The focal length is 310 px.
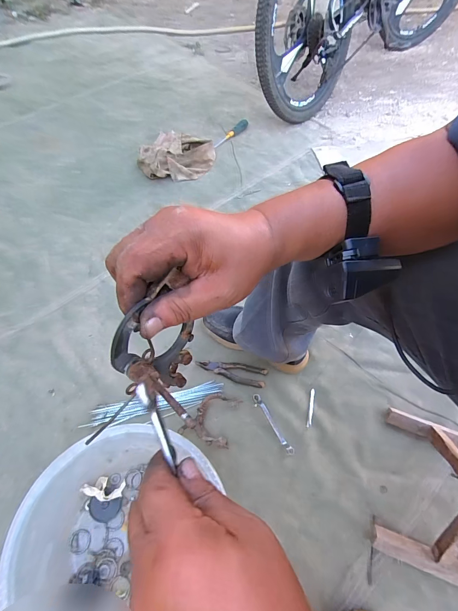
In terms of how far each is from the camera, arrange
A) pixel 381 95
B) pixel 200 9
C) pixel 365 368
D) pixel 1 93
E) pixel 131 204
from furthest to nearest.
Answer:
pixel 200 9, pixel 381 95, pixel 1 93, pixel 131 204, pixel 365 368

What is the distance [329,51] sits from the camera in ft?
3.404

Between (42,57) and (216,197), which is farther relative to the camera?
(42,57)

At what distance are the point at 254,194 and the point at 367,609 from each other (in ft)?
3.393

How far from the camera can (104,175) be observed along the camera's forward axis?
1.033 metres

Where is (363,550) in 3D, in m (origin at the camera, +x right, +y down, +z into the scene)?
(0.246, 0.446, 0.568)

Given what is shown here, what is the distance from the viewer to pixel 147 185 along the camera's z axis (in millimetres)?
1021

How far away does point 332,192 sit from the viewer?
0.808 feet

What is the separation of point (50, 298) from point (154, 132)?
744 mm

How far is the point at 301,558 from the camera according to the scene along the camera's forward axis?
0.560 meters

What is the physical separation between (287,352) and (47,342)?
0.567m

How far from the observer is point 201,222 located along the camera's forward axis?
0.651 feet

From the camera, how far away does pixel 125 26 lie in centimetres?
155.3

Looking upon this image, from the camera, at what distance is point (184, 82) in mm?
1364

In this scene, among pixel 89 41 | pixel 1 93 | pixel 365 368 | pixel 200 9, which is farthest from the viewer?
pixel 200 9

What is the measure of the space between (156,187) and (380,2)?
42.01 inches

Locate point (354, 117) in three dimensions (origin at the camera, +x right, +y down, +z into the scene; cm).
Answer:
(51.6, -76.9, 127.6)

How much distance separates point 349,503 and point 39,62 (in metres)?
1.928

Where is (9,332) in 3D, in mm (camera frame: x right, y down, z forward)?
(-531, 65, 753)

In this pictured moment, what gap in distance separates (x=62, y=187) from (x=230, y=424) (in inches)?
35.44

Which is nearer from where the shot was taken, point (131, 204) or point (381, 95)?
point (131, 204)

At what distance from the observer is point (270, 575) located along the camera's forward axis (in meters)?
0.148

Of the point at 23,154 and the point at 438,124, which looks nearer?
the point at 23,154
